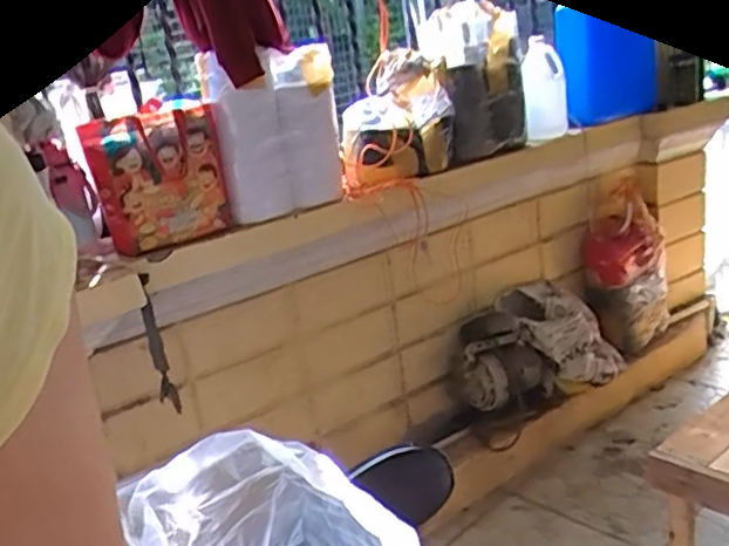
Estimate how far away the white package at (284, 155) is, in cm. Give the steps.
Edges: (268, 84), (268, 220)
True size ≈ 30.4 cm
Size in the image = 220 − 84 = 136 px
Focal length ≈ 720 px
Distance from the camera = focal length × true size / size in the image = 720 × 30.4 / 136 = 160.9 cm
